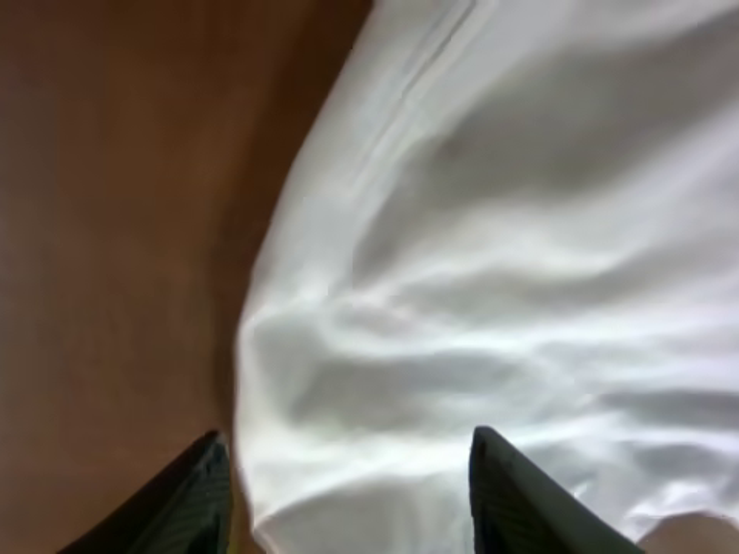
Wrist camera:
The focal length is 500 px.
The surface at (498, 488) and the surface at (428, 434) sit about 105 mm from each other.
The picture puts the surface at (388, 102) at a depth of 118 mm.
The distance from the camera to the surface at (428, 434) comes out to 180 mm.
The surface at (40, 491) is at a depth of 151 mm.
The extra depth of the surface at (588, 30) over the surface at (498, 488) is 47 mm.
The 3D distance between the surface at (114, 260) and the surface at (351, 305) comes to 64 mm.
